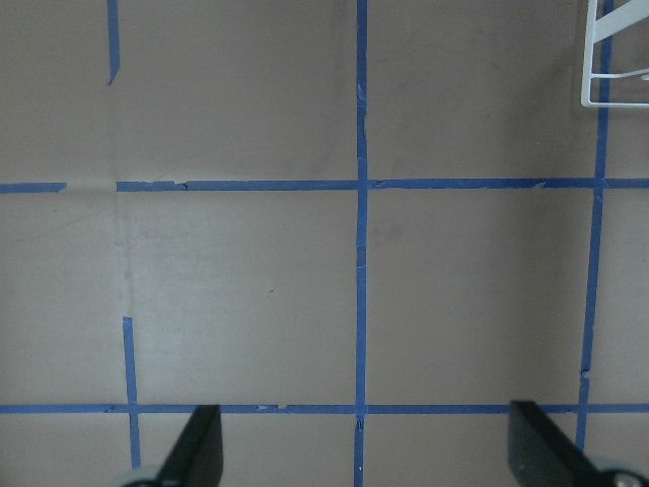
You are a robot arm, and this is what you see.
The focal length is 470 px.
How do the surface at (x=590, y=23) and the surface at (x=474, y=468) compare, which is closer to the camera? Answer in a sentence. Depth-wise, of the surface at (x=590, y=23) and the surface at (x=474, y=468), the nearer is the surface at (x=590, y=23).
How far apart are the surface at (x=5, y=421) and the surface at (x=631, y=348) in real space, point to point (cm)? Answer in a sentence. Between the surface at (x=5, y=421) and the surface at (x=631, y=348), the distance is 67.9 centimeters.
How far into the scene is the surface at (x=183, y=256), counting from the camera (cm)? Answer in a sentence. The camera sees the surface at (x=183, y=256) at a depth of 48.8 centimeters.
